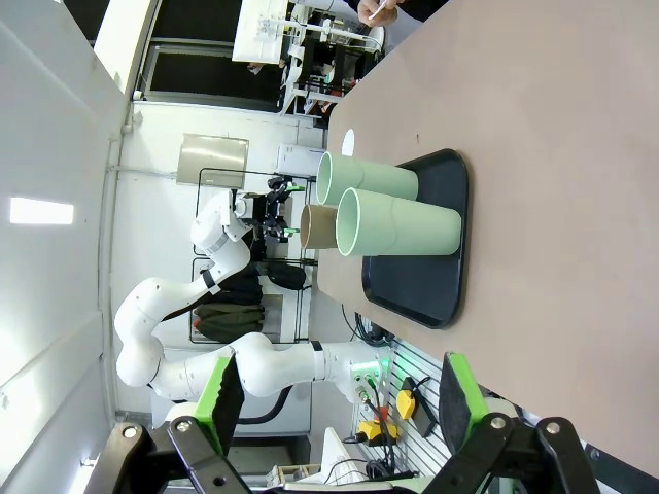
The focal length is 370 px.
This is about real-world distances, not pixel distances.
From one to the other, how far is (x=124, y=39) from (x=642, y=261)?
4665 millimetres

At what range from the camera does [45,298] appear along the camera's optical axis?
7.376ft

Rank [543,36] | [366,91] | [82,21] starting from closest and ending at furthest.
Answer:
[543,36] → [366,91] → [82,21]

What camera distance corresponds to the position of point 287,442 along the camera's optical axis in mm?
4827

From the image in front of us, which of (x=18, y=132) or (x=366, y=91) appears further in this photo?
(x=18, y=132)

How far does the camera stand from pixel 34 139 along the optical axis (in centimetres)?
187.5

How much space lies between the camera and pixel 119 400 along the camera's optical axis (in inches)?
150.36

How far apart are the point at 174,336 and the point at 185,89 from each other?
297.1 cm

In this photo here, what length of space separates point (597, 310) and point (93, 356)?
405.2 cm

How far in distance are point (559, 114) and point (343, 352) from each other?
0.822 metres

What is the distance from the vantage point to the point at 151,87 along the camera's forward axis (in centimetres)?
389.6

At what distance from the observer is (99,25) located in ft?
10.271

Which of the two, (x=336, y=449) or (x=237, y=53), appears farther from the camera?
(x=237, y=53)

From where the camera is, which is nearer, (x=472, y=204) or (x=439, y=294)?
(x=472, y=204)

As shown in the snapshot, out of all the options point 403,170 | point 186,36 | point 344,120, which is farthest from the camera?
point 186,36

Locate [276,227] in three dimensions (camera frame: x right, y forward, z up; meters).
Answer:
(-0.124, 0.849, 0.074)

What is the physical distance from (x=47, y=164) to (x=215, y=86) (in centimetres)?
253.9

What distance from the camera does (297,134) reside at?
4.314 meters

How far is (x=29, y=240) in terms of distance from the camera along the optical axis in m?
1.984

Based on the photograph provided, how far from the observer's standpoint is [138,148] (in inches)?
149.53

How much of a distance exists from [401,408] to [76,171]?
3.227m

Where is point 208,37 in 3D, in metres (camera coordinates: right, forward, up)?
(-1.533, 3.938, 2.792)

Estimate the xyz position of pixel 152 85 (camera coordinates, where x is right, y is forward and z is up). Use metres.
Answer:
(-2.189, 3.897, 2.146)
